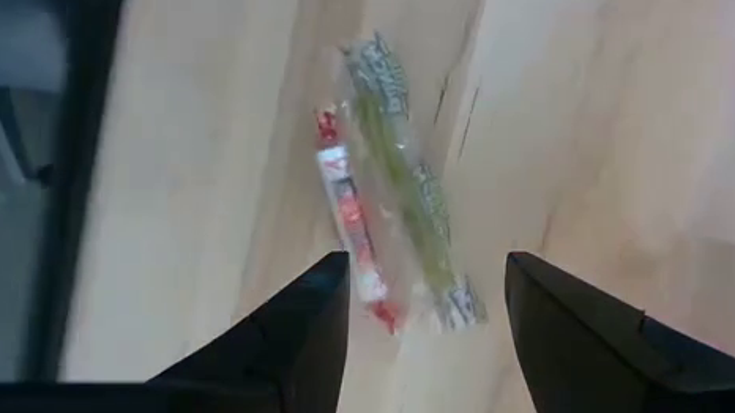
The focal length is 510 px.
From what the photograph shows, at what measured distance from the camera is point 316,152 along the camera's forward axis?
0.21m

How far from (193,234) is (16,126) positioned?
0.09 meters

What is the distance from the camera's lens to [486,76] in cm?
19.5

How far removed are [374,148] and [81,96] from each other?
124 millimetres

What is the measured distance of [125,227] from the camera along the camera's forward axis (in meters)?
0.22

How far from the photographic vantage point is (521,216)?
200mm

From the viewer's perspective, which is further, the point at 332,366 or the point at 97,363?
the point at 97,363

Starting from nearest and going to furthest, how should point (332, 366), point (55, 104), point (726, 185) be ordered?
point (332, 366)
point (726, 185)
point (55, 104)

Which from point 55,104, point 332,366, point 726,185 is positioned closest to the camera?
point 332,366

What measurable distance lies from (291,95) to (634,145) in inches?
5.34

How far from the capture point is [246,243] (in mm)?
216

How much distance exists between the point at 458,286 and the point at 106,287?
0.494 ft

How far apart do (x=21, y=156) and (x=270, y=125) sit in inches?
4.33

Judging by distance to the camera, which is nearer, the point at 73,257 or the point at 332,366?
the point at 332,366

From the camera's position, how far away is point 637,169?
19.2 cm

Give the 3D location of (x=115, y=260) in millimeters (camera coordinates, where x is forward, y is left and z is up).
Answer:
(225, 107, -23)

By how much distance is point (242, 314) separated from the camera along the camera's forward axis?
0.724ft

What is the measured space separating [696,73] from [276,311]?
18.7 centimetres

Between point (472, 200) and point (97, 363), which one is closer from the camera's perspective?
point (472, 200)

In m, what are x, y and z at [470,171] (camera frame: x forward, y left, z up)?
(0.201, -0.041, 0.014)

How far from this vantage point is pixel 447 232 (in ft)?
0.67

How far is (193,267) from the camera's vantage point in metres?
0.22

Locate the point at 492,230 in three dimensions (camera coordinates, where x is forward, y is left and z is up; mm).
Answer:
(203, -50, -10)
